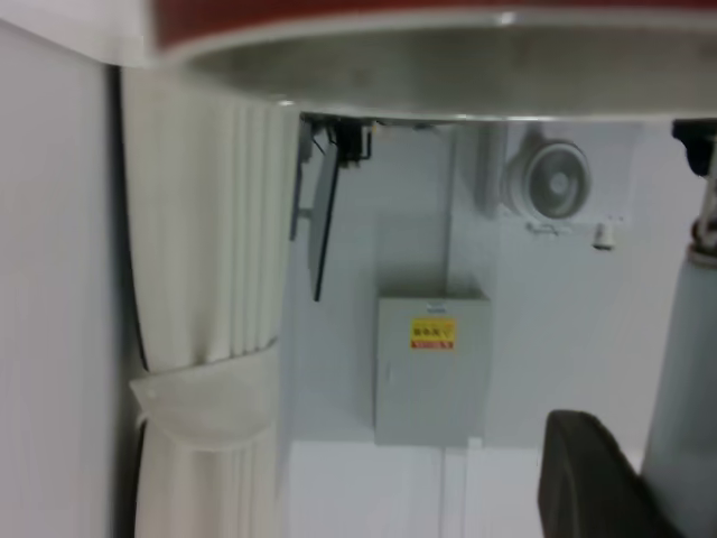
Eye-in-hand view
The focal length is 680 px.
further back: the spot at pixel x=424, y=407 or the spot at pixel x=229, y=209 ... The spot at pixel x=424, y=407.
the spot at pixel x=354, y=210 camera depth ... 312 cm.
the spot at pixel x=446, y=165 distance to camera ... 306 cm.
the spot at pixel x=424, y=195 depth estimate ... 309 cm.
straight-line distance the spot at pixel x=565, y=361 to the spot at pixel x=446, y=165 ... 105 cm.
